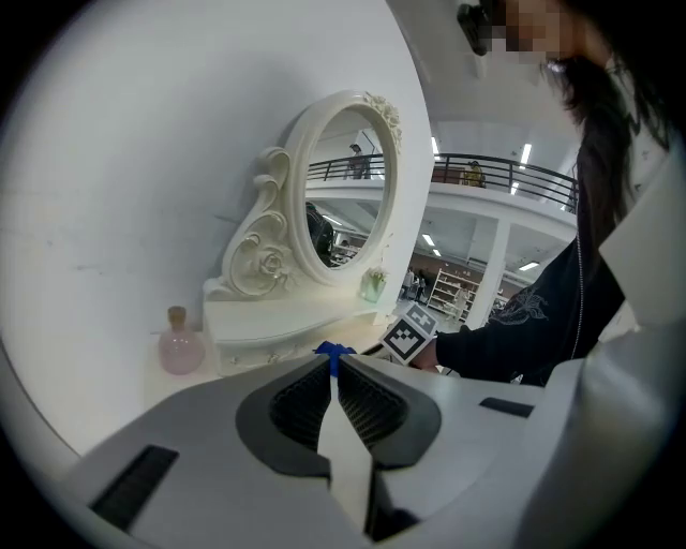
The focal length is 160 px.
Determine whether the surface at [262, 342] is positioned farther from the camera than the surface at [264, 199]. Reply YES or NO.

NO

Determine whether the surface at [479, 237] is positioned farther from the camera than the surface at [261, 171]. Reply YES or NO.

YES

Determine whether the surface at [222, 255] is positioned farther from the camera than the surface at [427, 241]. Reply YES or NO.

NO

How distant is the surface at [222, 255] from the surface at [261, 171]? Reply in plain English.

In the real scene, the surface at [261, 171] and the surface at [222, 255] are separated by 19.9 centimeters, point to point.

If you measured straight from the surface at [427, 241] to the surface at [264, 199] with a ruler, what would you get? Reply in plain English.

The real-world distance between the surface at [427, 241] and the surface at [264, 199] is approximately 502.3 centimeters.

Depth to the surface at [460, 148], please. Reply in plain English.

The depth at the surface at [460, 148] is 298.5 centimeters.

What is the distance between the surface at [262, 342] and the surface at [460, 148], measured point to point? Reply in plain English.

The 3D distance between the surface at [262, 342] and the surface at [460, 148] comes to 544.2 centimeters.

